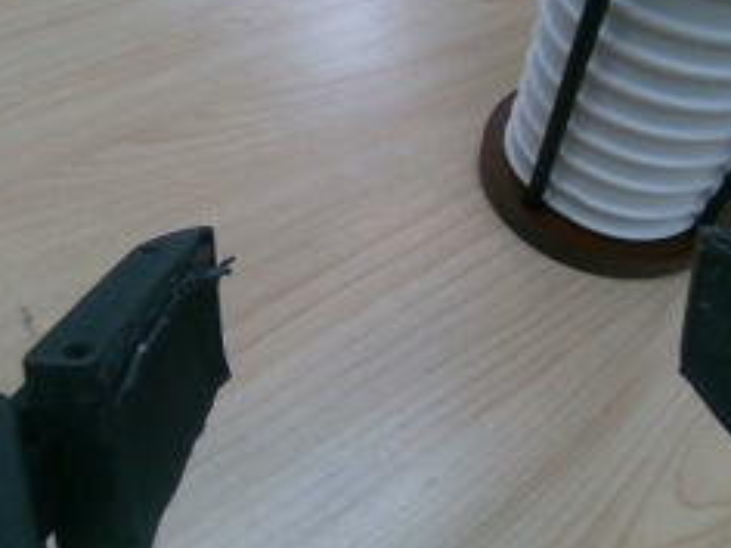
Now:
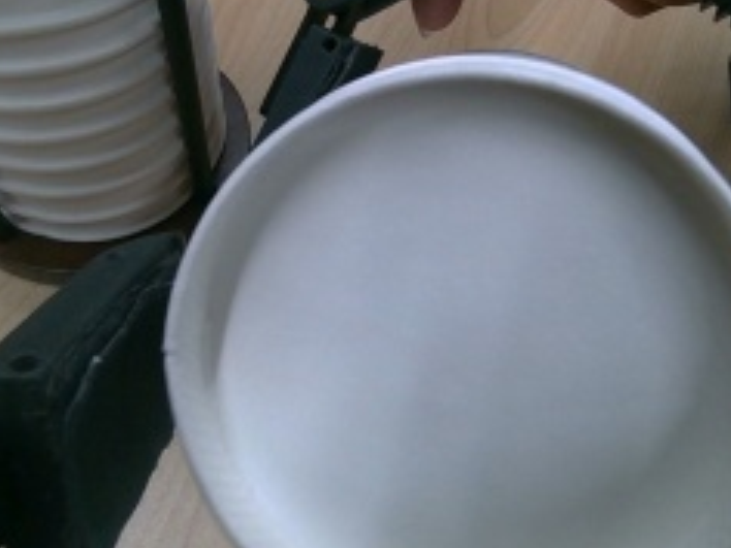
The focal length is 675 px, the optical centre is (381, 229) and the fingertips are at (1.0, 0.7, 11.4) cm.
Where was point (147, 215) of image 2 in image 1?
[651, 228]
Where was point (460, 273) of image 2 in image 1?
out of view
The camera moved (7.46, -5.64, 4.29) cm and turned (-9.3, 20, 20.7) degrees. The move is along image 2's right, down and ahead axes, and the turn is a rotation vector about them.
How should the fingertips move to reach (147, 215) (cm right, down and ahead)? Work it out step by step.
Match in image 1: (651, 228)
Lens distortion: small
Corrected for the turn = (651, 228) rotated by (9.3, -20, -20.7) degrees = (374, 72)
Parallax in x = 374 − 147 = 227 px
Pixels from centre = 374 − 381 = -7 px
Depth = (focal length × move right − pixels from centre × move ahead) ÷ parallax = (675 × 7.46 − (-7) × 4.29) ÷ 227 = (5035.5 − (-30.03)) ÷ 227 = 5065.53 ÷ 227 = 22.3 cm
Right of the camera = (x − centre x) × depth ÷ focal length = (147 − 381) × 22.3 ÷ 675 = -7.7 cm
Down from the camera = (y − centre y) × depth ÷ focal length = (215 − 229) × 22.3 ÷ 675 = -0.5 cm
Offset = (right, down, depth) − fingertips = (-7.7, -0.5, 22.3) − (1.0, 0.7, 11.4) = (-8.7, -1.2, 10.9) cm
Would closing now pinch that exact spot? no
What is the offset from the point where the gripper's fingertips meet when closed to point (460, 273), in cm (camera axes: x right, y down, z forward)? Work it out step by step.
Match in image 1: out of view, so can't triangulate
Depth by eye ≈ 7.4 cm
Right of the camera = (x − centre x) × depth ÷ focal length = (460 − 381) × 7.4 ÷ 675 = 0.9 cm
Down from the camera = (y − centre y) × depth ÷ focal length = (273 − 229) × 7.4 ÷ 675 = 0.5 cm
Offset = (right, down, depth) − fingertips = (0.9, 0.5, 7.4) − (1.0, 0.7, 11.4) = (-0.1, -0.2, -4.0) cm
Would closing now pinch that exact spot? maybe
